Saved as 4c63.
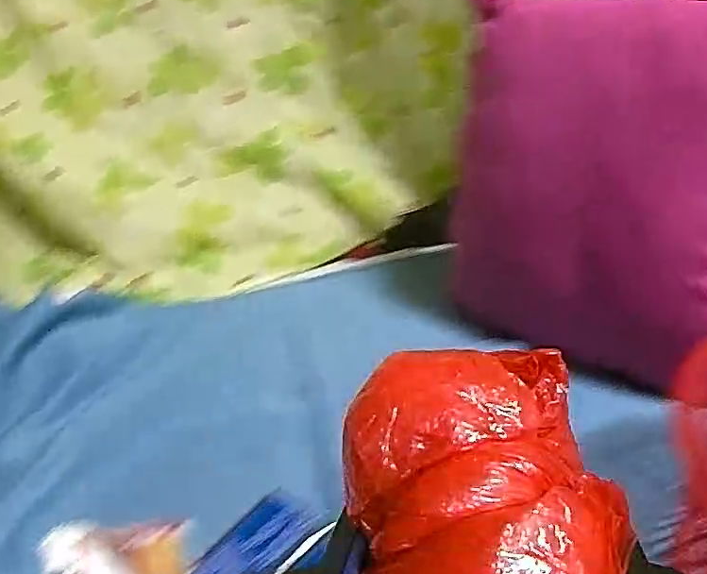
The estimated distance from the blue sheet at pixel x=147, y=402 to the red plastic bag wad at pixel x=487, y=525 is 57.1 centimeters.
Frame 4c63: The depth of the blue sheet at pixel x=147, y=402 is 58.9 centimeters.
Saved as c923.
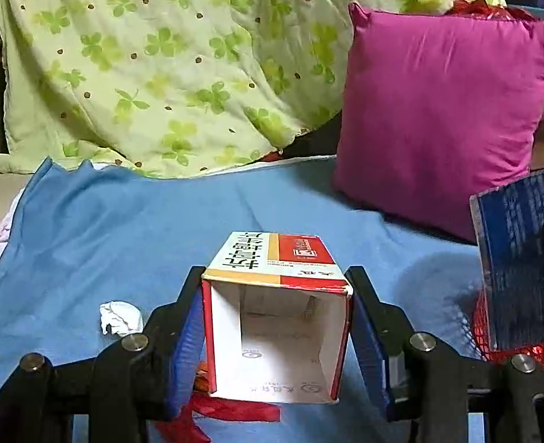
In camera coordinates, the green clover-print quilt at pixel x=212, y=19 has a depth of 93.1 centimeters.
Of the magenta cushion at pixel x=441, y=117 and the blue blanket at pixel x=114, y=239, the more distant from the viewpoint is the blue blanket.
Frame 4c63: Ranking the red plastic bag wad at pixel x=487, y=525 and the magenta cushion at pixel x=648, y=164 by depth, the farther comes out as the magenta cushion.
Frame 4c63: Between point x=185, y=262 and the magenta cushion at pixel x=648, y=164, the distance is 71.4 centimeters.
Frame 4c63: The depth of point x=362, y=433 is 9.9 centimeters.
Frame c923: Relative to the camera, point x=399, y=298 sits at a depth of 44.2 centimeters.
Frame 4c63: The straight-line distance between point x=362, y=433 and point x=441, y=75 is 80.5 centimeters.
